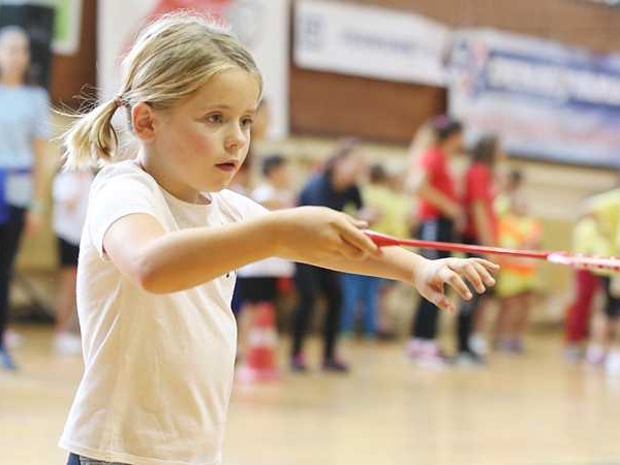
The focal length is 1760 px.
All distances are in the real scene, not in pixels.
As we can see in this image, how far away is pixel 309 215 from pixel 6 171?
271 inches

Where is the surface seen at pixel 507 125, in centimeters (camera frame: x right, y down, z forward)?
(217, -117, 1938)

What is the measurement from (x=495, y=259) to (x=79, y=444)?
420 inches

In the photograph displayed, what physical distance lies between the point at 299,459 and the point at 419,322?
19.3 feet

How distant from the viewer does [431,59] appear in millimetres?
18364

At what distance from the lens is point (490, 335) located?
18.1 meters

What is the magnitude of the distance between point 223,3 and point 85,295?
1305 cm

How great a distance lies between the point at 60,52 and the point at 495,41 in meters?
6.06

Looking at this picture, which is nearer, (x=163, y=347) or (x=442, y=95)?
(x=163, y=347)

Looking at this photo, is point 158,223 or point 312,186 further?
point 312,186

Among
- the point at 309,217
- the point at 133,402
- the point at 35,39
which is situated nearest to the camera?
the point at 309,217

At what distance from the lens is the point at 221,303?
9.89 ft

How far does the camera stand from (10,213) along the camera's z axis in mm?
8862

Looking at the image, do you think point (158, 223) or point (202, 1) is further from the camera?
point (202, 1)

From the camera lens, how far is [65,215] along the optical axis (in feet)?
38.9

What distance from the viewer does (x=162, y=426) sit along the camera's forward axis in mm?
2792

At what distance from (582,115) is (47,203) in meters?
8.04

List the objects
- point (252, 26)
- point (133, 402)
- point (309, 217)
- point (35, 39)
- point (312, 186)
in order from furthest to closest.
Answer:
point (252, 26), point (35, 39), point (312, 186), point (133, 402), point (309, 217)

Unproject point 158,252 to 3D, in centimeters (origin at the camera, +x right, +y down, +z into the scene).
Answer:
(-20, 3, 229)

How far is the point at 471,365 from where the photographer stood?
12371 mm

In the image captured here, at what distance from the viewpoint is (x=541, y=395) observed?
1015 centimetres

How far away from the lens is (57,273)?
14.9m

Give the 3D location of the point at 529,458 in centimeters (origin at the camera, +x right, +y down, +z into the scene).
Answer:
(84, 86, 671)
